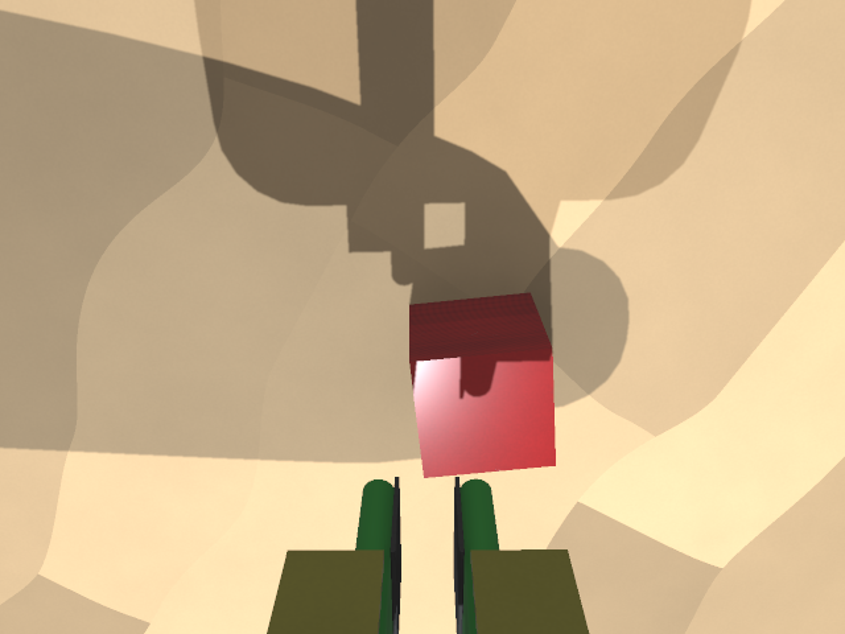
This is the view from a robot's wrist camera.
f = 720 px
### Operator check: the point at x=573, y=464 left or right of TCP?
Right

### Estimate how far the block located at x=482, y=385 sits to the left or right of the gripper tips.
0.5 inches to the right

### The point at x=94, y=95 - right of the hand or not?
No

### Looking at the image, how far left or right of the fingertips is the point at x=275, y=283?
1.7 inches to the left

